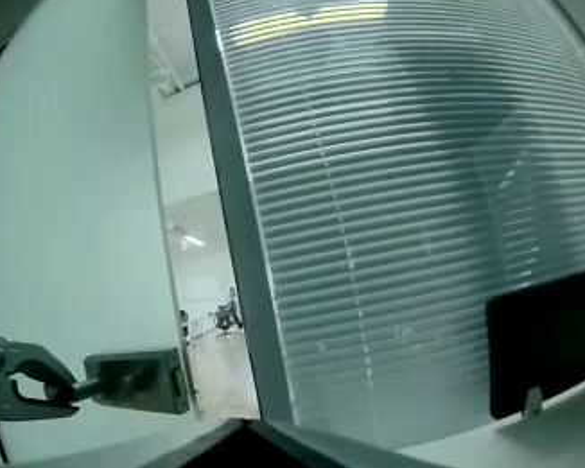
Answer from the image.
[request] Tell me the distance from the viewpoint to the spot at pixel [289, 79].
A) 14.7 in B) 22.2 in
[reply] B) 22.2 in
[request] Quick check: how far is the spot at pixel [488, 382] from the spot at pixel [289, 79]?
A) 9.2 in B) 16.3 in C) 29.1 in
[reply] C) 29.1 in
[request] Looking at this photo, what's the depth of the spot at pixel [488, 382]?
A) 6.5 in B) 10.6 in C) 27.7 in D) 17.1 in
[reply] D) 17.1 in
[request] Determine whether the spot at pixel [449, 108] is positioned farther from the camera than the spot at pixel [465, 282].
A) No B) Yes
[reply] B) Yes
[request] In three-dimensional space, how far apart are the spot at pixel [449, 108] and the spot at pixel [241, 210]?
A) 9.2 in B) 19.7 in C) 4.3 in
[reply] B) 19.7 in
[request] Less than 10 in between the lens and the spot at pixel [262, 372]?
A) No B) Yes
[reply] A) No
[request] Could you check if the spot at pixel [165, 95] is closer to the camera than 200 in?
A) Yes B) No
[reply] A) Yes
